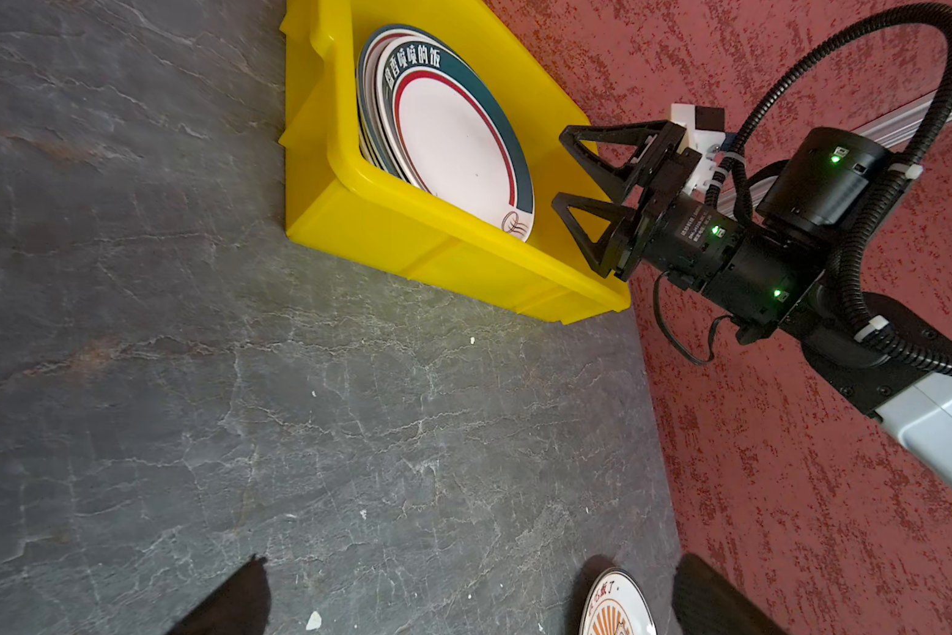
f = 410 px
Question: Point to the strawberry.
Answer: not in frame

